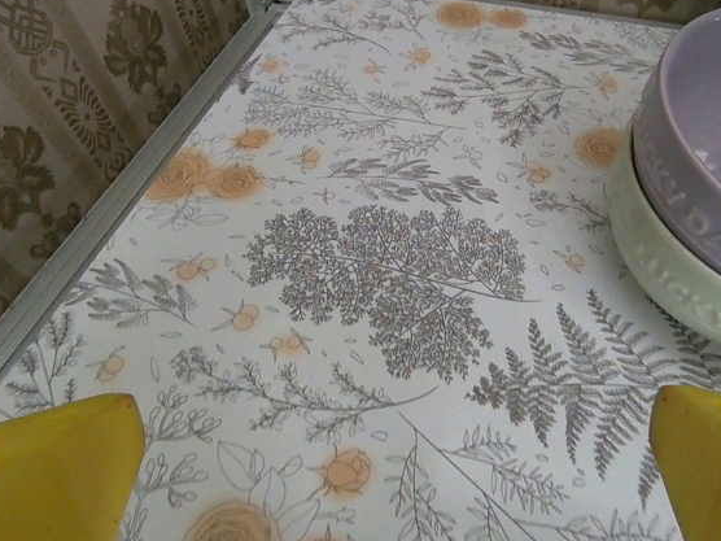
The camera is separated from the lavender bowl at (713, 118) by 24.4 cm.
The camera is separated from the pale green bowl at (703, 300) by 20.3 cm.
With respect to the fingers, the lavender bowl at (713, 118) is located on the right.
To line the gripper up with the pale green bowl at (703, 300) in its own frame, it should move 12.8 cm right and 4.2 cm down.
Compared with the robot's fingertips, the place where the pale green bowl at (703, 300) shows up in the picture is higher.
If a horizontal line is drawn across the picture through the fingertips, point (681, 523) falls below it.
